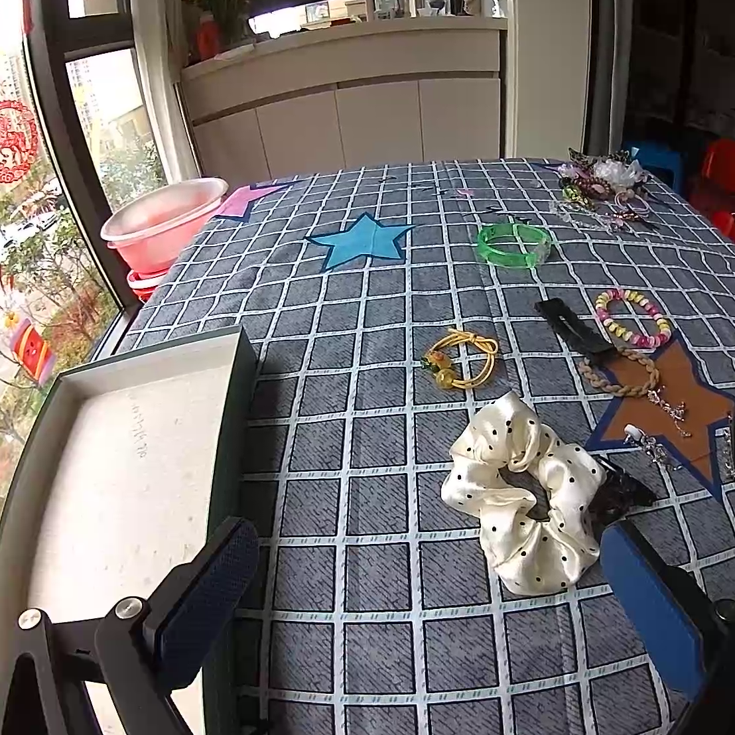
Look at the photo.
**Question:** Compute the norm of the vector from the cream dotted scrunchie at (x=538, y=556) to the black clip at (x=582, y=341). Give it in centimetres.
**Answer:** 17.6

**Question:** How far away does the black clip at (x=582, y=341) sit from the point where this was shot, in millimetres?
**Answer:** 292

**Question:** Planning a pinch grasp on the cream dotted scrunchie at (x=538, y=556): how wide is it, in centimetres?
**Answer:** 6.7

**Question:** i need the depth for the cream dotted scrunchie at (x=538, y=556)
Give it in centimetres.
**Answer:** 18.0

